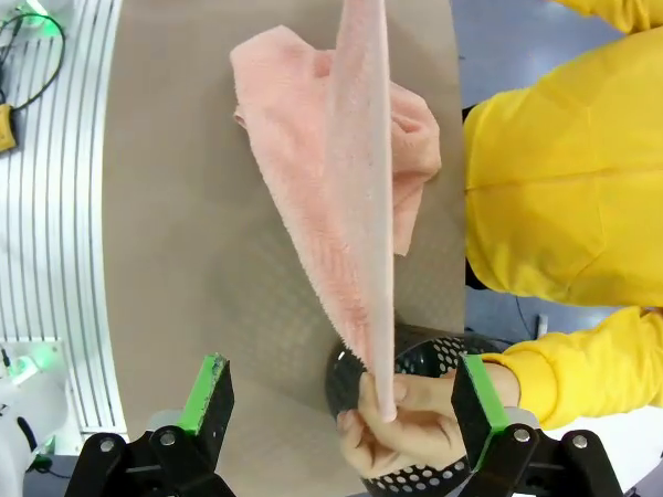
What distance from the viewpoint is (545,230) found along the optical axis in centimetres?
54.0

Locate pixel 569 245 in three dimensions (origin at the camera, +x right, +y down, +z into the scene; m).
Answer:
(0.342, -0.006, 0.507)

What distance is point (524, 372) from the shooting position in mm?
301

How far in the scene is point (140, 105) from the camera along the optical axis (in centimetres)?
52.1

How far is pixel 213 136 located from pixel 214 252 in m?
0.171

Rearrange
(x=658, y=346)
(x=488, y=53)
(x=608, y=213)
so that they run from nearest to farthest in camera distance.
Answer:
(x=658, y=346) → (x=608, y=213) → (x=488, y=53)

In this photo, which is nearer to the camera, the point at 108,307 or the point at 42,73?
the point at 108,307

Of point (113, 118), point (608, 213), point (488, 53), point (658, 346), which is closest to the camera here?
point (658, 346)

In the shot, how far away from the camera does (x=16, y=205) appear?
58.1 cm

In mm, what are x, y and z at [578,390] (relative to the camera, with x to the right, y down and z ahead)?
(236, 133, 314)

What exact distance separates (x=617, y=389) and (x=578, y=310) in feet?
6.472

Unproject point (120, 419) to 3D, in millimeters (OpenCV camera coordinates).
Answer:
(-409, 329, 654)

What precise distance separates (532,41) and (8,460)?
8.543ft

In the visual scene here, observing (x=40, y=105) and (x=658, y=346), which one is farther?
(x=40, y=105)

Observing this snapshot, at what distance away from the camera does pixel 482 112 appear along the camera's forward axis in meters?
0.684

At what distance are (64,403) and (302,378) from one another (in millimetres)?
472

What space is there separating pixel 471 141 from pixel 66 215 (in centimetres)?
75.3

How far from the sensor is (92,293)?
63.4 cm

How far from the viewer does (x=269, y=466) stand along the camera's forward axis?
1.980ft

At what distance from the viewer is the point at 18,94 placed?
22.27 inches

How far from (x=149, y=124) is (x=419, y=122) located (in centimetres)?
40.9

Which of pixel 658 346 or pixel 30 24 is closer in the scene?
pixel 658 346

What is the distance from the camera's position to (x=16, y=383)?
50.4 cm
